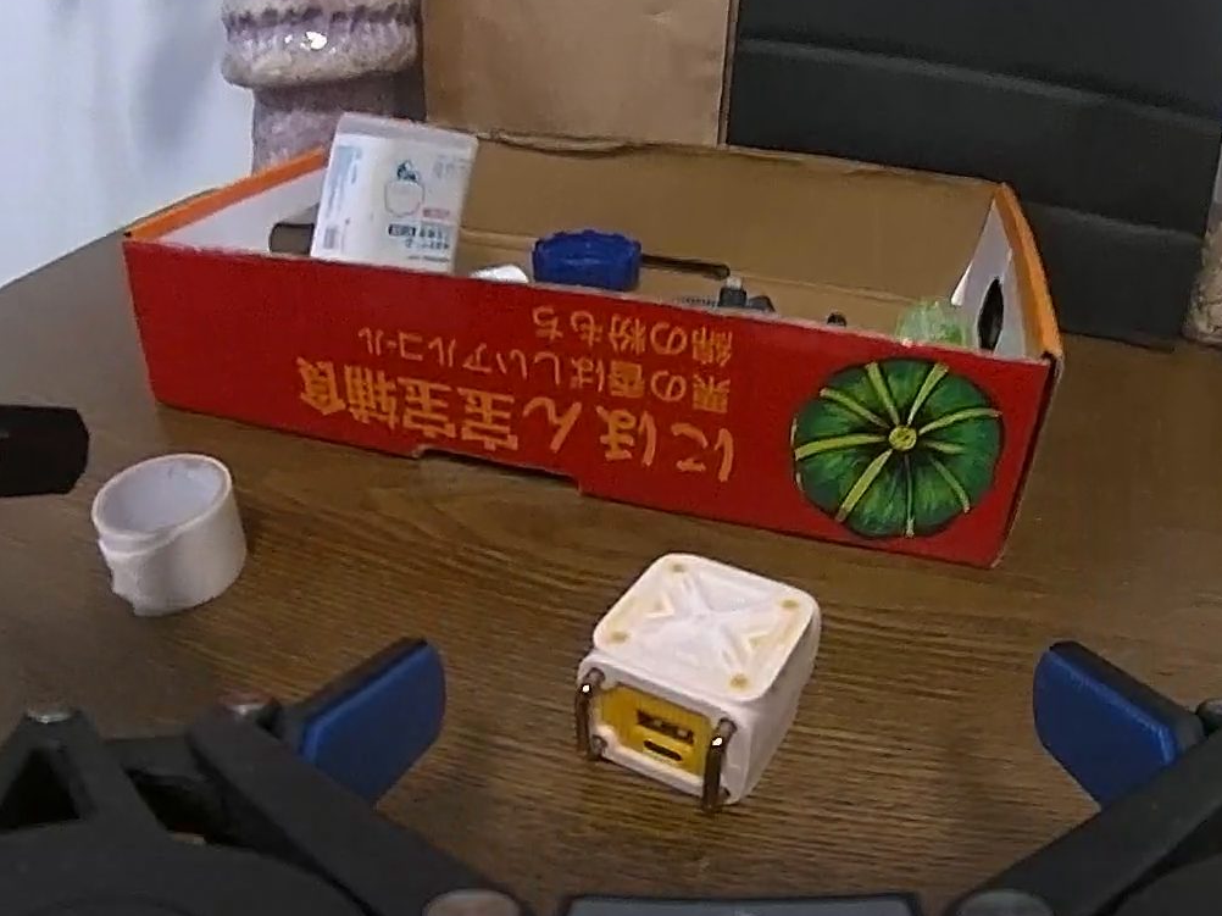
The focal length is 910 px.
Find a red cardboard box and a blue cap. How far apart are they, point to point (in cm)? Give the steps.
Red cardboard box: at (784, 420), depth ≈ 25.6 cm
Blue cap: at (601, 261), depth ≈ 42.4 cm
Difference in the image plane ≈ 11.2 cm
Depth difference = 42.4 - 25.6 = 16.8 cm
Total distance = √(difference in the image plane² + depth difference²) = √(11.2² + 16.8²) = 20.2 cm
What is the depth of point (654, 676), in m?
0.176
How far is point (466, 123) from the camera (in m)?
0.527
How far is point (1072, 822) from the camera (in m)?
0.185
